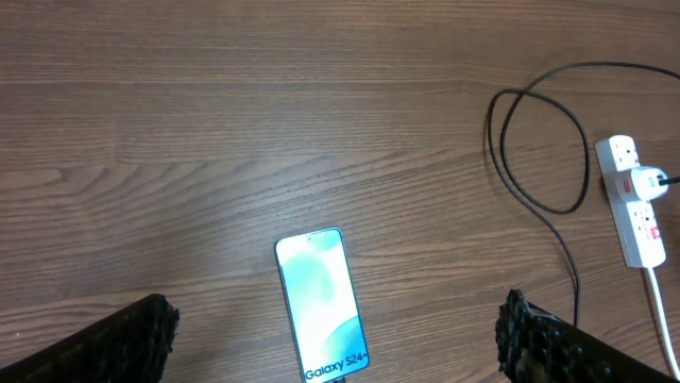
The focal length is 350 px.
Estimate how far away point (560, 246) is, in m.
0.502
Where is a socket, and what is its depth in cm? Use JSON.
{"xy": [641, 240], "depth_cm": 52.0}
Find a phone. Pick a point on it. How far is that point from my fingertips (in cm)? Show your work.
Where the fingertips would meet: at (337, 314), depth ≈ 9.5 cm
Phone: at (310, 253), depth ≈ 38.0 cm
Forward = object depth − fingertip depth = 38.0 − 9.5 = 28.5 cm
Right of the fingertips ≈ -3.2 cm
Down from the fingertips ≈ 3.4 cm
Straight-line distance = √(forward² + right² + down²) = √(28.5² + (-3.2)² + 3.4²) = 28.9 cm
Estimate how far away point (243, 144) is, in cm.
38.7
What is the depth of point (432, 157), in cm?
46.0
